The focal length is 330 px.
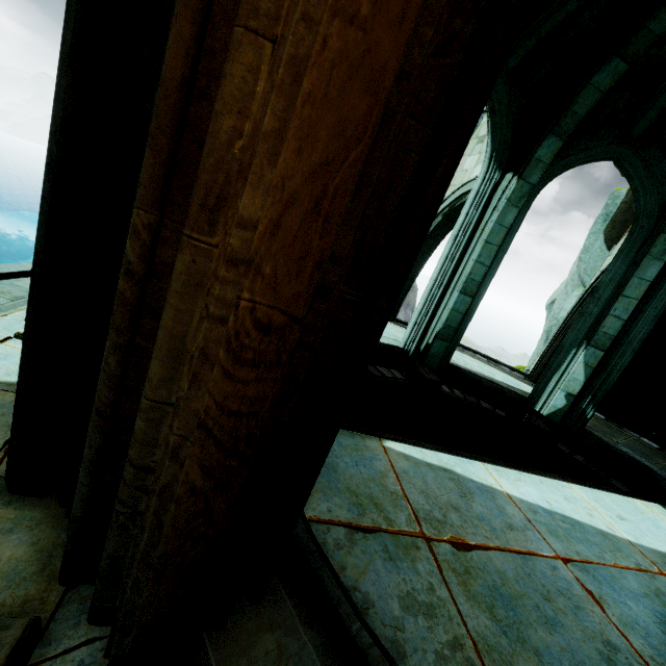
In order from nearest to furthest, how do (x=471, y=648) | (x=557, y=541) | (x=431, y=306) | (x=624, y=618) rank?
(x=471, y=648) → (x=624, y=618) → (x=557, y=541) → (x=431, y=306)

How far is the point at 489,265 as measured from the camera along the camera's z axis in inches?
308

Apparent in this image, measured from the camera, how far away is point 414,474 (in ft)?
12.4

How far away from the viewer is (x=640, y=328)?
7.23 m

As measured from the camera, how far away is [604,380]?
7.59m

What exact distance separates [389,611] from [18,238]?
75.7 meters

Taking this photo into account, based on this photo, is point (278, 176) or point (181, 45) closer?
point (278, 176)

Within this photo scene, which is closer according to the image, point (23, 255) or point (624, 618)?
point (624, 618)

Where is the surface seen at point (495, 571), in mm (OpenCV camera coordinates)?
(1410, 2068, 2883)

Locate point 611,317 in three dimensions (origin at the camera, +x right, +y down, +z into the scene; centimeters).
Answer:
(614, -33, 734)

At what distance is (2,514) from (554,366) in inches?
376

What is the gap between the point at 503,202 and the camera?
7.19 metres

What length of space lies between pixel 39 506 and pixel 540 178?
30.4ft

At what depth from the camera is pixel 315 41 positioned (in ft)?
2.42

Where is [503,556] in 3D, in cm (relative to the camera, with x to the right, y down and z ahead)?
(158, 207, 309)

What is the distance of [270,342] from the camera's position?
957mm

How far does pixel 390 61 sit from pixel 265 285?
1.98 ft

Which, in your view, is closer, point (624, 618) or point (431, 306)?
point (624, 618)

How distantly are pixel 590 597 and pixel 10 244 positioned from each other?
75.8 meters

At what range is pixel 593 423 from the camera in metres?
9.09

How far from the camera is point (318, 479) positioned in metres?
3.12

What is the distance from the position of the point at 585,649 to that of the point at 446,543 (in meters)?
1.11

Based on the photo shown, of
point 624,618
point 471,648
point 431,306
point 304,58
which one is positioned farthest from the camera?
point 431,306
